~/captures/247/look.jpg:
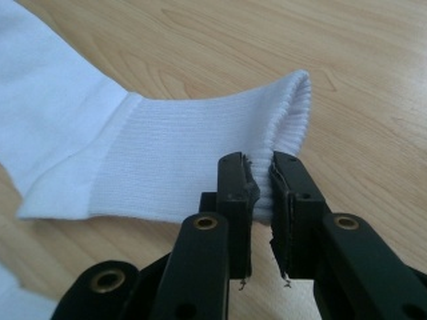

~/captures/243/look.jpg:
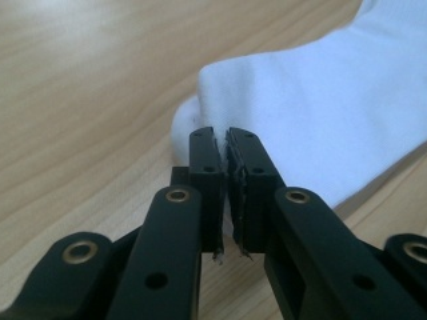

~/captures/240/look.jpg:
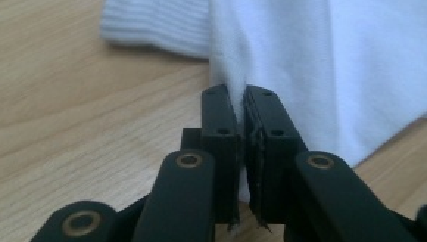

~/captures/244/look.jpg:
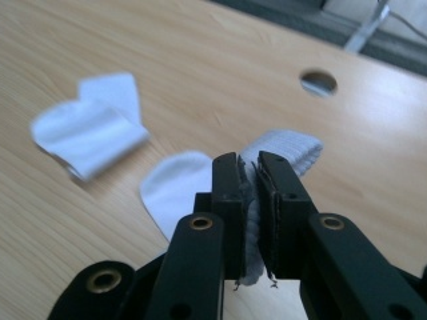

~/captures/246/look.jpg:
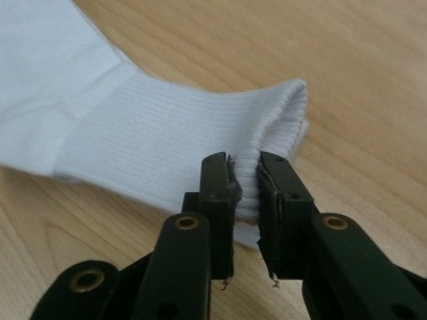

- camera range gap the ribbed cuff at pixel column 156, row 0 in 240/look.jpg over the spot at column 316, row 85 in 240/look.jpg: 2.5 centimetres
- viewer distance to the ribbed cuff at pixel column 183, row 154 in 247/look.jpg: 13.6 centimetres
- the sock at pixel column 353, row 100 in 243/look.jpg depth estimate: 15.9 centimetres
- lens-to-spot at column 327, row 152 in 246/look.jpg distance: 14.9 centimetres
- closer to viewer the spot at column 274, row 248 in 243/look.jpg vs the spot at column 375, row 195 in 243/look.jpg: the spot at column 274, row 248 in 243/look.jpg
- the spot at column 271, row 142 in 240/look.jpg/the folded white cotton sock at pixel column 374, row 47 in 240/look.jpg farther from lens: the folded white cotton sock at pixel column 374, row 47 in 240/look.jpg
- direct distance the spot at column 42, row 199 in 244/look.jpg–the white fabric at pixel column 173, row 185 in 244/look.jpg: 13.2 centimetres
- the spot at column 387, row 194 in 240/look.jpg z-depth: 11.1 centimetres
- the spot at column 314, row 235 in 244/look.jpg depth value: 6.8 centimetres
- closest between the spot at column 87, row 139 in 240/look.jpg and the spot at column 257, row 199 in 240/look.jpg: the spot at column 257, row 199 in 240/look.jpg
